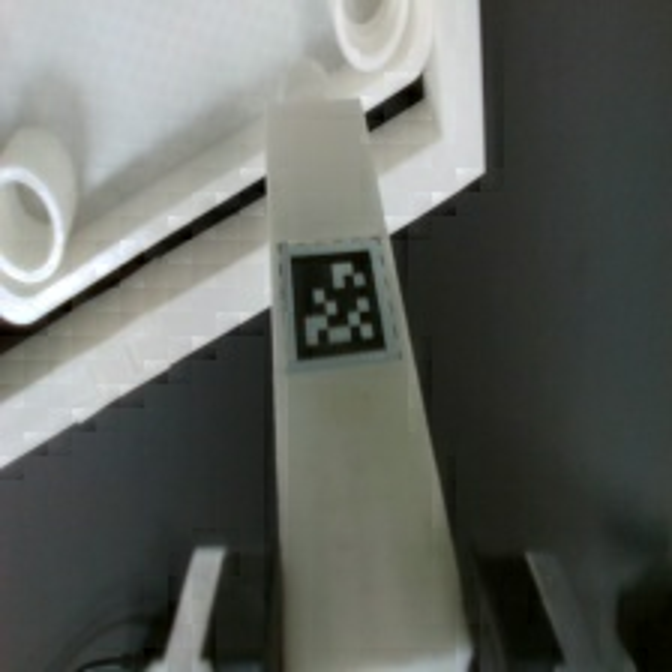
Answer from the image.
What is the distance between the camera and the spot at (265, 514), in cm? I'd say 34.0 cm.
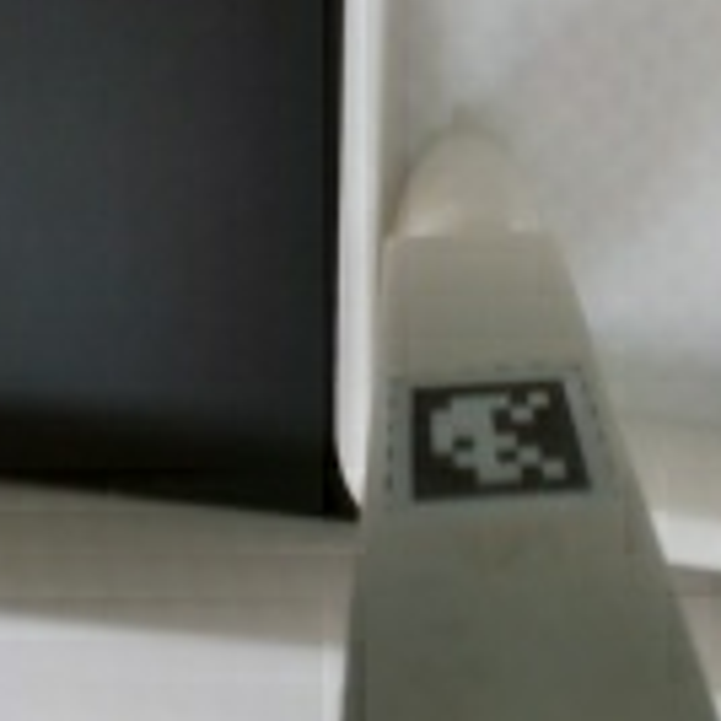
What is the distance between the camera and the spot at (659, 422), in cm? I'd say 18.8 cm.
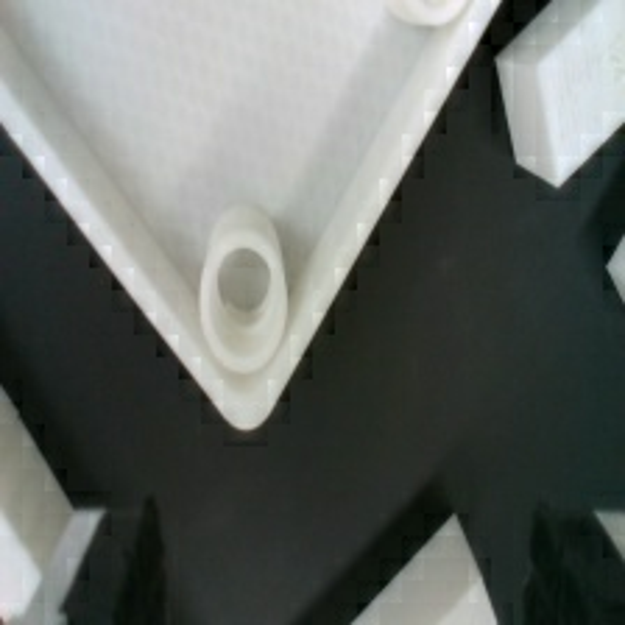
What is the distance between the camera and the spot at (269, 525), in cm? I'd say 22.0 cm.
